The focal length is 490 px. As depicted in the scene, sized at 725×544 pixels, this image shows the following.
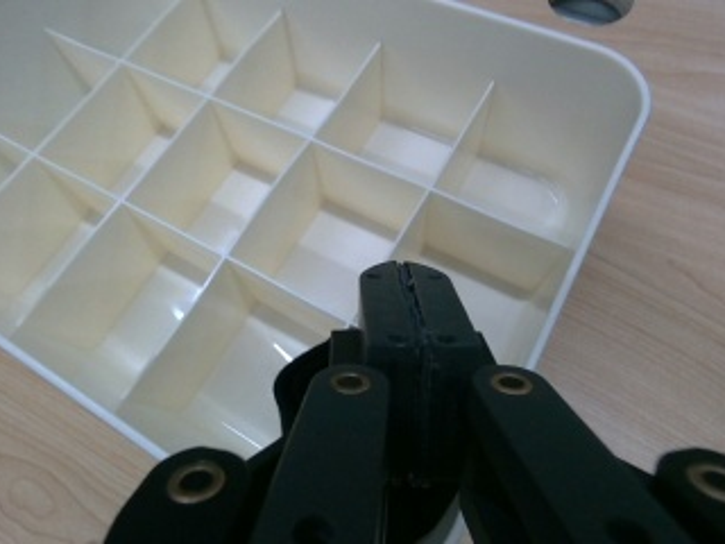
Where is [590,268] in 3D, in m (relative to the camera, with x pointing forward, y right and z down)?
(0.229, 0.105, -0.002)

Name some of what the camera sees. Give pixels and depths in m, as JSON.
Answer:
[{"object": "tray", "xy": [606, 191], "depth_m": 0.157}]

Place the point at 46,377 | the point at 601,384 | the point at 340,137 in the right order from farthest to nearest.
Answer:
the point at 340,137
the point at 601,384
the point at 46,377

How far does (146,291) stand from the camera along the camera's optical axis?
24.2cm

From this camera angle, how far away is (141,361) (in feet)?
0.749

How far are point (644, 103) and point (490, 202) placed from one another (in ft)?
0.282

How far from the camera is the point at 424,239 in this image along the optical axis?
0.232 m

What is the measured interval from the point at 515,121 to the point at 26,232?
240mm

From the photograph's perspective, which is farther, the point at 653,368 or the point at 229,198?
the point at 229,198

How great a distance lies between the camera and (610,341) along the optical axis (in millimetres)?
214

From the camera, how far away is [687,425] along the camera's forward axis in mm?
198

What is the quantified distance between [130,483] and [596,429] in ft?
0.645

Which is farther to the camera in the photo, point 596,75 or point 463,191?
point 463,191

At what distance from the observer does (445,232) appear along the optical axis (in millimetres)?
216

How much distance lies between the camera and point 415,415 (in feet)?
0.262

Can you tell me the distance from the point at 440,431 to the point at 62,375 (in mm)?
140

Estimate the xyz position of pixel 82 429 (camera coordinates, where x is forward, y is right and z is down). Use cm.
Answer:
(21.9, -12.6, 7.1)

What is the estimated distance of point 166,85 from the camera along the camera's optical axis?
0.783ft
